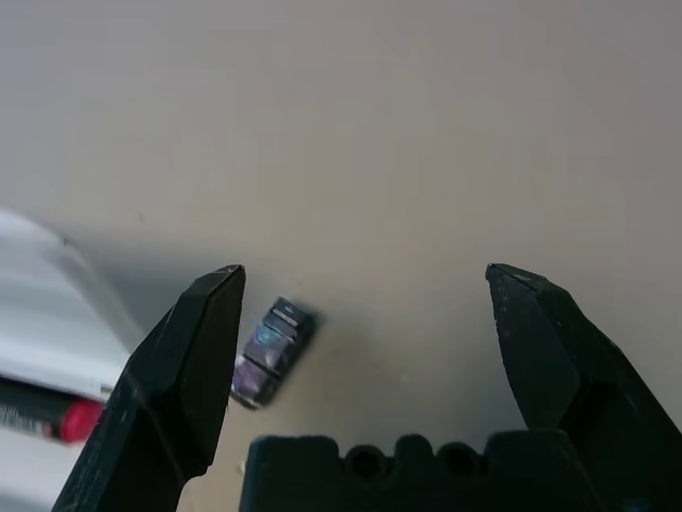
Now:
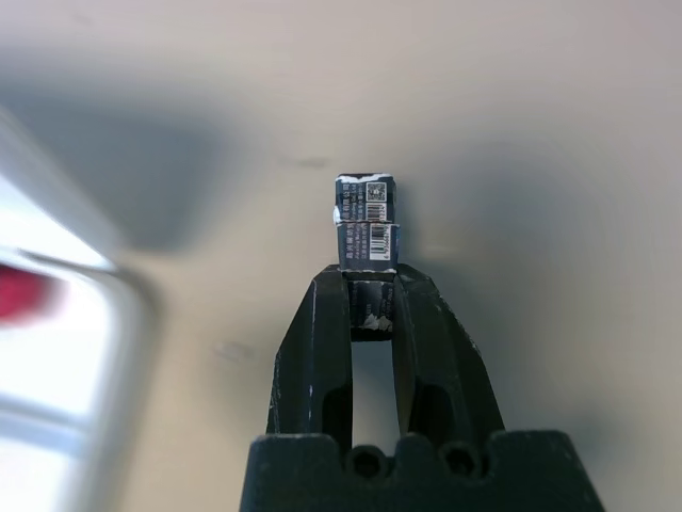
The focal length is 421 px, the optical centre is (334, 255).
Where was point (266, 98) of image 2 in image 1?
[275, 265]
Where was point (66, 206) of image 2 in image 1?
[127, 344]
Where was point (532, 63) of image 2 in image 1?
[460, 236]
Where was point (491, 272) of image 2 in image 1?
[441, 389]
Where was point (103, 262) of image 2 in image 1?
hidden
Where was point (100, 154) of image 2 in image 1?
[156, 306]
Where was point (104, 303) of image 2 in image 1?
hidden
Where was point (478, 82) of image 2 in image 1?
[423, 250]
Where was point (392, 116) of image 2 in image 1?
[363, 275]
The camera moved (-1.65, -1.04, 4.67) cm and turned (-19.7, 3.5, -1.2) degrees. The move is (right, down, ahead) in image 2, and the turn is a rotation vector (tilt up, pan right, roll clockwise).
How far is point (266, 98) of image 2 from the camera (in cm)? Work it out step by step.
Match in image 1: (275, 265)
Lens distortion: small
Corrected for the turn = (275, 265) rotated by (19.7, -3.5, 1.2) degrees = (246, 113)
Parallax in x = 246 - 266 = -20 px
Pixels from centre = 246 - 334 = -88 px
Depth = (focal length * move right - pixels from centre * move ahead) / parallax = (421 * (-1.65) - (-88) * 4.67) / (-20) = (-694.65 - (-410.96)) / (-20) = -283.69 / (-20) = 14.2 cm
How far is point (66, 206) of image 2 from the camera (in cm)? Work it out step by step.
Match in image 1: (127, 344)
Lens distortion: small
Corrected for the turn = (127, 344) rotated by (19.7, -3.5, 1.2) degrees = (96, 193)
Parallax in x = 96 - 66 = 30 px
Pixels from centre = 96 - 334 = -238 px
Depth = (focal length * move right - pixels from centre * move ahead) / parallax = (421 * (-1.65) - (-238) * 4.67) / 30 = (-694.65 - (-1111.46)) / 30 = 416.81 / 30 = 13.9 cm
